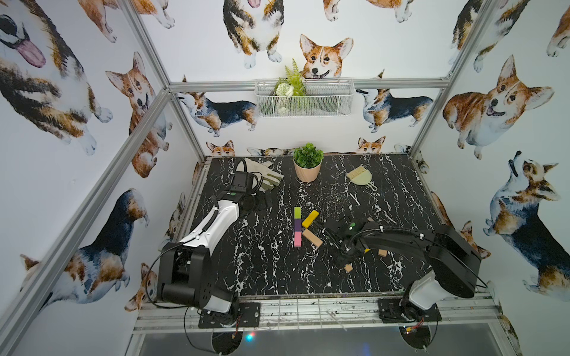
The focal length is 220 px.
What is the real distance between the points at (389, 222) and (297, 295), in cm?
49.2
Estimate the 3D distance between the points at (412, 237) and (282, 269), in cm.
52.1
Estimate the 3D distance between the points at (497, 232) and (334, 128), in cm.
76.9
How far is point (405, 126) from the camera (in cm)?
114.6
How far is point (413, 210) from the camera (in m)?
1.020
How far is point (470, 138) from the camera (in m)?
0.878
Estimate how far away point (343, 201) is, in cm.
105.2
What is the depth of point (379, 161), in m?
1.217
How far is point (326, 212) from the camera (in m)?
1.010
